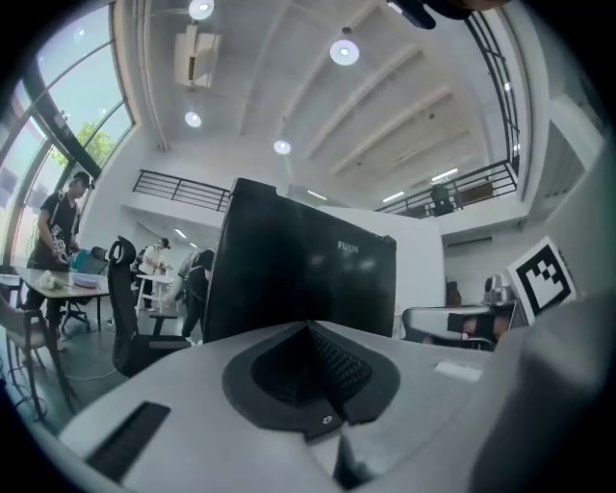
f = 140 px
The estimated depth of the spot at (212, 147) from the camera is 12.7 feet.
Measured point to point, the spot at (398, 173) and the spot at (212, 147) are 23.4 feet apart.
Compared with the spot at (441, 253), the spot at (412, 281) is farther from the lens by 0.9 feet.
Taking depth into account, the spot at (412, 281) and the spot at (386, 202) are 17.3 feet apart.
